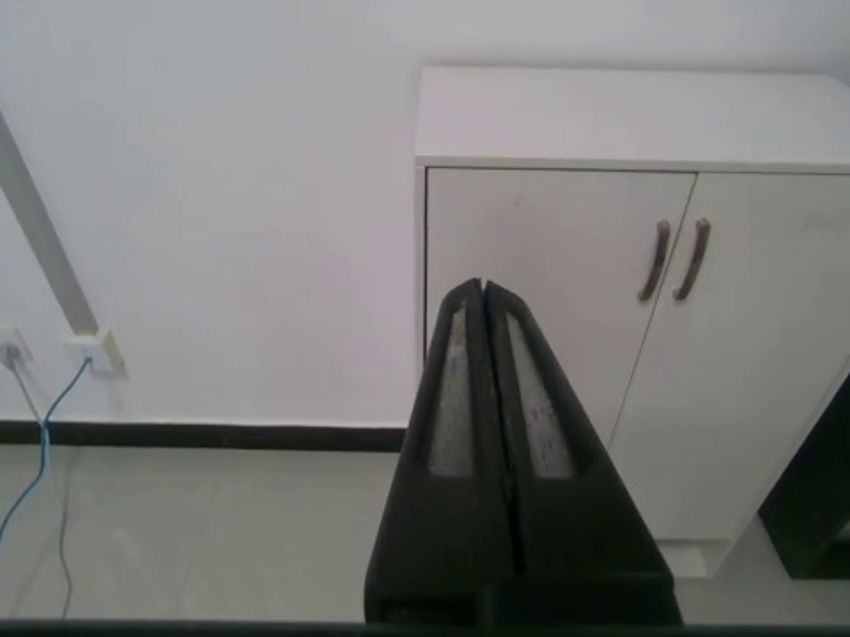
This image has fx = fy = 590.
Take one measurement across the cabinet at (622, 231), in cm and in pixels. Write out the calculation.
True size: about 59.1 cm
Opposite edges: (421, 98), (842, 377)
Apparent size = sqrt((842 - 421)^2 + (377 - 98)^2) = 505 px
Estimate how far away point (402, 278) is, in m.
0.961
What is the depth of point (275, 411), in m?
1.176
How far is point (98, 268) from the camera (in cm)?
94.6
